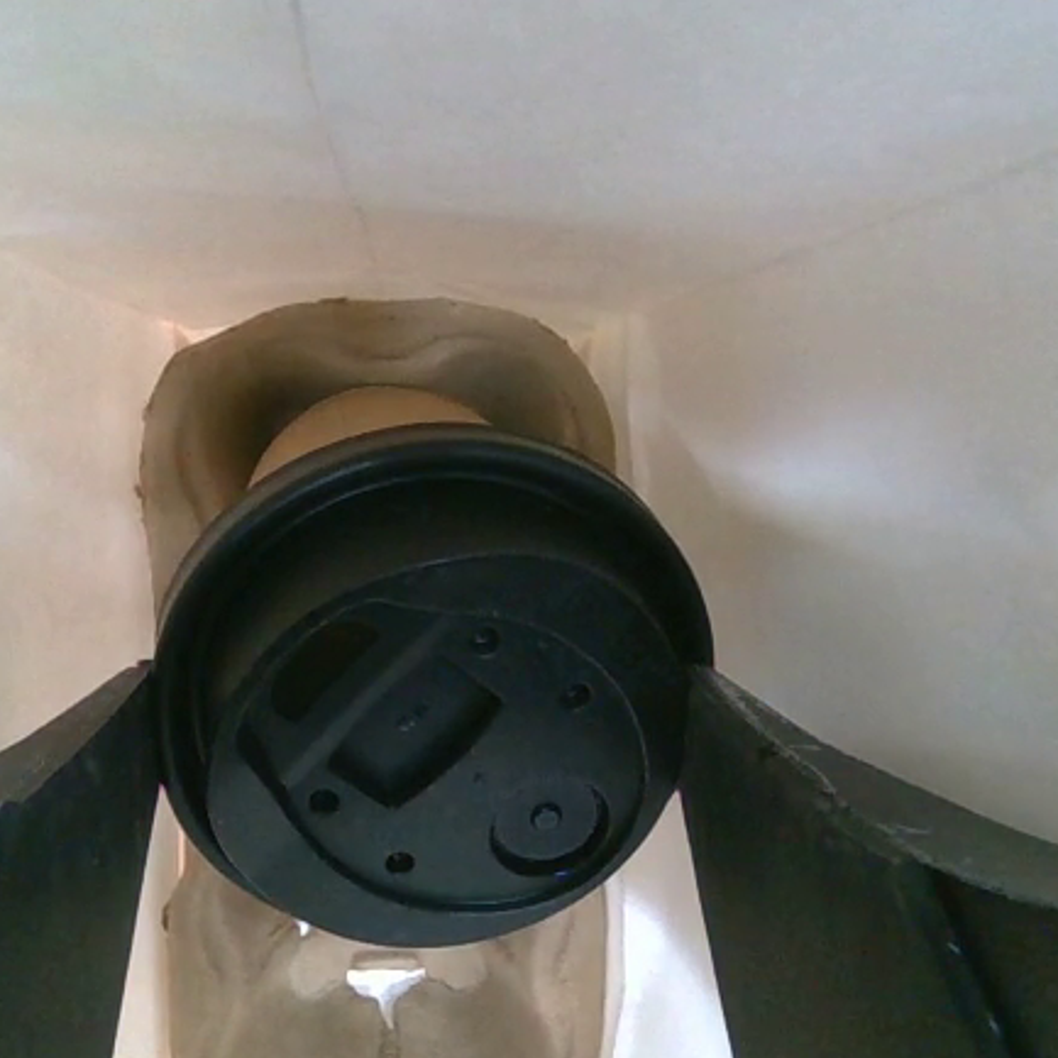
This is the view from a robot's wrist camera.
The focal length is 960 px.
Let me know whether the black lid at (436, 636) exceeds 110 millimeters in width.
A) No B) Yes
A
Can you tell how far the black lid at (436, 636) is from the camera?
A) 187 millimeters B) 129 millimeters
B
